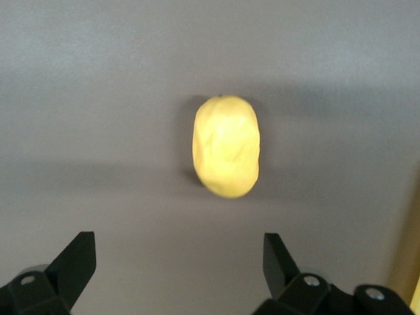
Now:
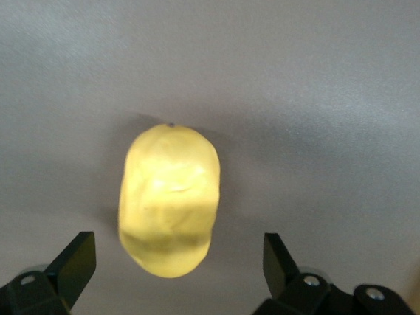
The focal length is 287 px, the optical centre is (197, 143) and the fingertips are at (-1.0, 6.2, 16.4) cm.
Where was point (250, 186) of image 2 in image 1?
[283, 139]
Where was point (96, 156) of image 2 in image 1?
[168, 132]
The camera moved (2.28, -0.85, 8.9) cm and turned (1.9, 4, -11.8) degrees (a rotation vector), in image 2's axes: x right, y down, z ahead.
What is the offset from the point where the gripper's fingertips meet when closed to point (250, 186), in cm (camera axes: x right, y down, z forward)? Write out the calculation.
Match in image 1: (283, 139)
Lens distortion: small
Without the rotation = (283, 139) rotated by (-1.9, -4, 11.8) degrees = (260, 164)
Parallax in y = 164 - 186 = -22 px
Pixels from centre = 164 - 143 = 21 px
Depth = (focal length × move down - pixels from centre × move ahead) / parallax = (287 × (-0.85) - 21 × 8.9) / (-22) = (-243.95 - 186.9) / (-22) = -430.85 / (-22) = 19.6 cm
Right of the camera = (x - centre x) × depth / focal length = (250 - 197) × 19.6 / 287 = 3.6 cm
Down from the camera = (y - centre y) × depth / focal length = (186 - 143) × 19.6 / 287 = 2.9 cm
Offset = (right, down, depth) - fingertips = (3.6, 2.9, 19.6) - (-1.0, 6.2, 16.4) = (4.6, -3.3, 3.2) cm
Between the fingers? no
